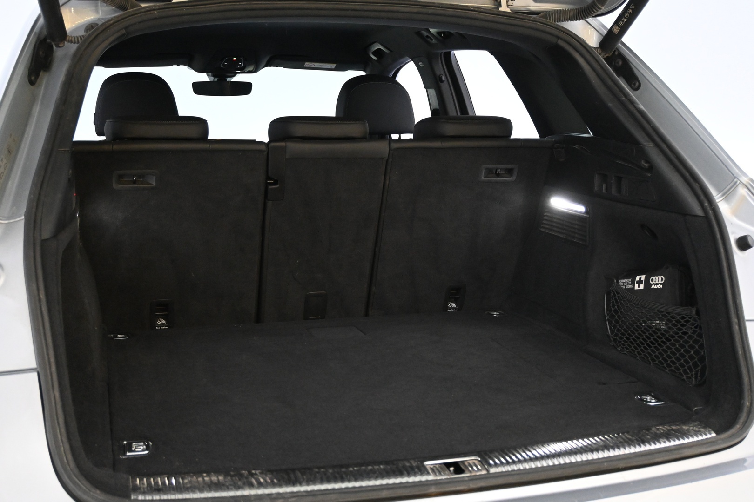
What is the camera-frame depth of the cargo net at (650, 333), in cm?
184.8
